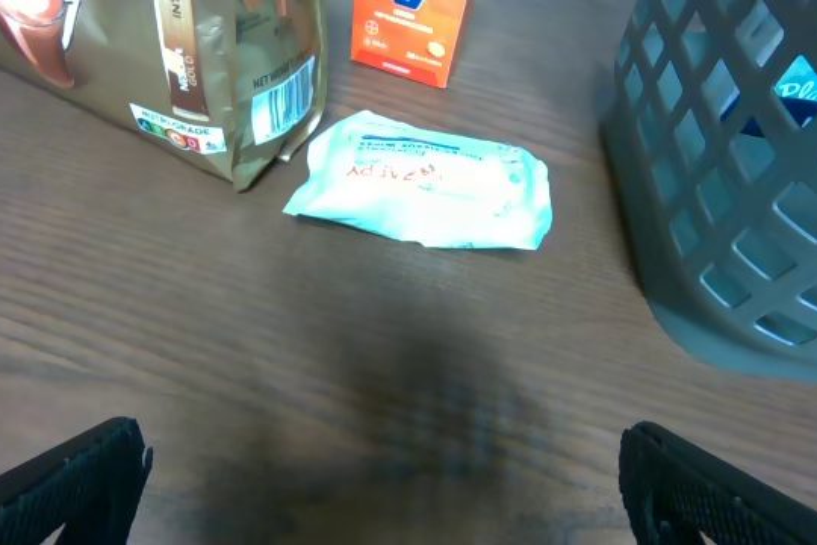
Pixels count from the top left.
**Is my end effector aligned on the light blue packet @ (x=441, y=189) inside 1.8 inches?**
Yep

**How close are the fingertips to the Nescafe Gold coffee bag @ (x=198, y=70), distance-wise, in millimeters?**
Something like 172 millimeters.

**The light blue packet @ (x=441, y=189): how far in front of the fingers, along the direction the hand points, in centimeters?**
About 15.7 centimeters, forward only.

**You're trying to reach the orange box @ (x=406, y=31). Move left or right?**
The answer is right.

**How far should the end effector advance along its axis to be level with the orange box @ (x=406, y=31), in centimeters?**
The orange box @ (x=406, y=31): 26.6 centimeters.

